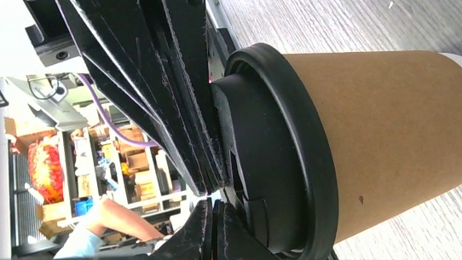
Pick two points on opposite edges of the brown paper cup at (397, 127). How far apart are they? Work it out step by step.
True span ~ 5.8 cm
Endpoints: (377, 53), (419, 204)
Span in pixels = sqrt((419 - 377)**2 + (204 - 53)**2) = 157 px
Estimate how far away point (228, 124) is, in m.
0.109
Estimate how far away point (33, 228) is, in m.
3.659
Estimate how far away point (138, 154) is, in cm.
383.9
